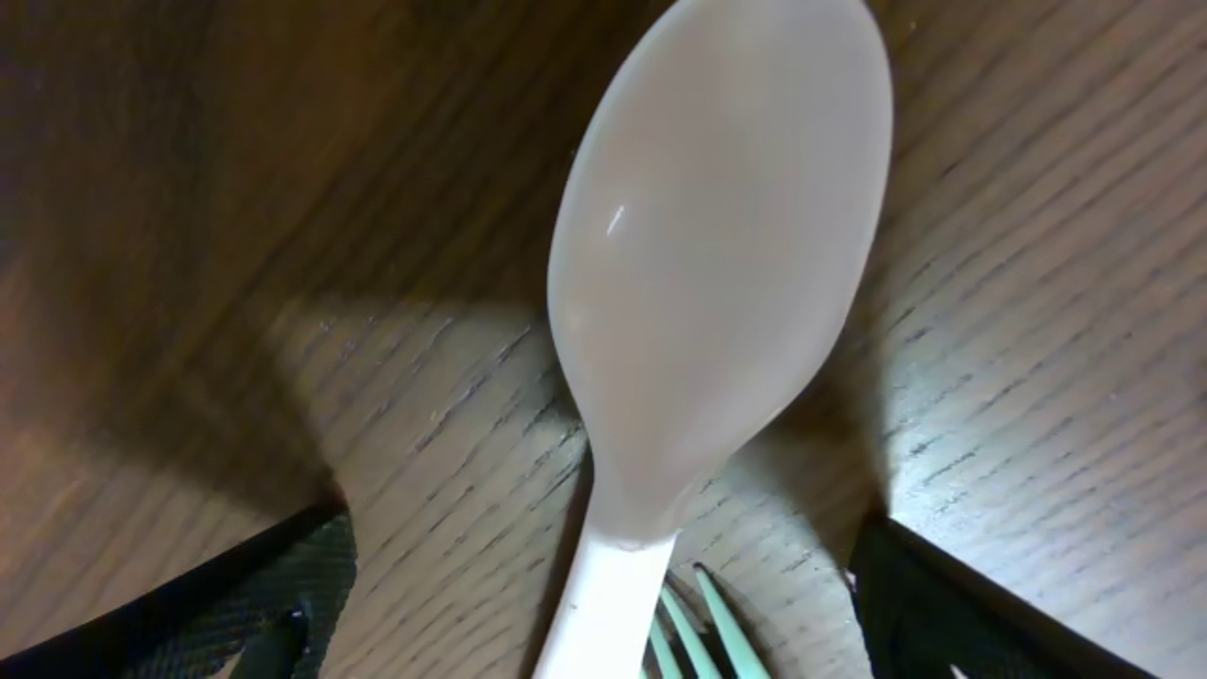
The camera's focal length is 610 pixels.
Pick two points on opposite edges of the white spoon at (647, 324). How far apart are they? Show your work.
Physical span ≈ 3.1 cm
Edge pixels: (549, 296), (813, 371)
Span in the image = √((813 − 549)² + (371 − 296)²) = 274 px
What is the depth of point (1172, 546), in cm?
9.3
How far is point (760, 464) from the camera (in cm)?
8.7
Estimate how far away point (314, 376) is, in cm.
8.2
